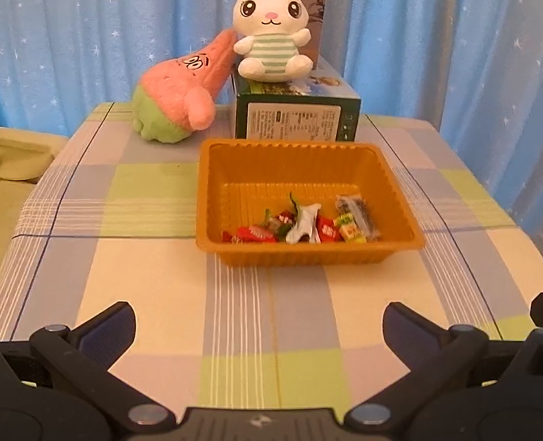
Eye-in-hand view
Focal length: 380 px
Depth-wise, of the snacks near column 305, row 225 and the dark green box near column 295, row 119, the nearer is the snacks.
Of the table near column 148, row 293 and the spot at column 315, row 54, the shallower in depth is the table near column 148, row 293.
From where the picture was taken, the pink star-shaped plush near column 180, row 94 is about 618 mm away.
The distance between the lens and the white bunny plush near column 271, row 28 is 548 mm.
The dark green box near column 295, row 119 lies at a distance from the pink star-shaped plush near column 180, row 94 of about 204 mm.
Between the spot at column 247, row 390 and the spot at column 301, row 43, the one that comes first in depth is the spot at column 247, row 390.
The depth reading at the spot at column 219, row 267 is 471 mm.
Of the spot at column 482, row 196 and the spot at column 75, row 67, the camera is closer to the spot at column 482, row 196.
